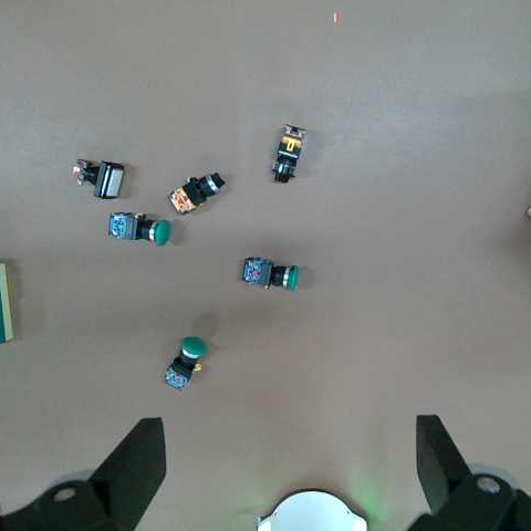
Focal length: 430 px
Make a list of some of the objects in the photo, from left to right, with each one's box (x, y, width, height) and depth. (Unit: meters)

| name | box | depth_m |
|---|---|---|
| small bottle | [108, 212, 63, 35] | 0.601 |
| small bottle | [165, 337, 42, 54] | 0.652 |
| small bottle | [242, 257, 57, 34] | 0.617 |

